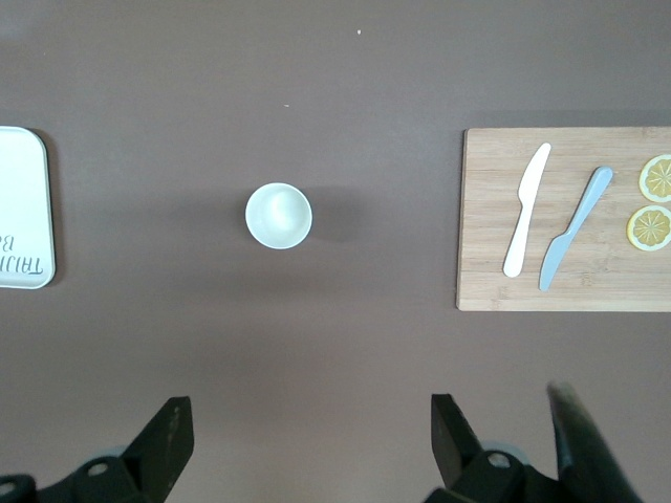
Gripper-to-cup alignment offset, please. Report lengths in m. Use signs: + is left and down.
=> (0.064, -0.067)
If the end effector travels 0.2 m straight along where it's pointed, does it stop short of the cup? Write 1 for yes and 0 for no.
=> 1
